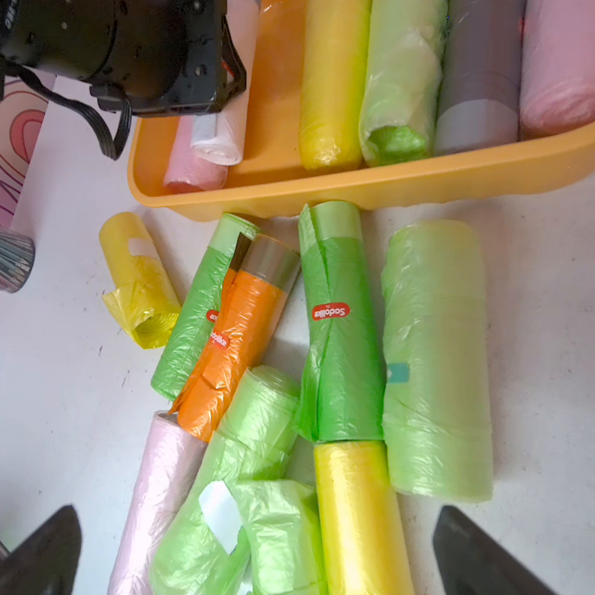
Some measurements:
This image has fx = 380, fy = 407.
[request] Which side of the pink roll seen at 171,461, left or right in the camera view, faces away from the yellow roll seen at 372,594?
[reply] Left
[request] Dragging a cursor across the photo from the left edge to the right edge, which would it pass first, the pink roll seen at 171,461 or the green roll seen at 436,417?
[reply] The pink roll
[request] If the photo is trimmed a little at a time from the top, which of the green roll seen at 436,417 or the yellow roll seen at 372,594 gets cut off first?
[reply] The green roll
[request] If the image were flipped top to bottom before planning, on which side, left or right, would the green roll seen at 436,417 appear?
[reply] Right
[request] Does the pink roll seen at 171,461 fail to be farther from the lens than the green roll seen at 436,417?
[reply] No
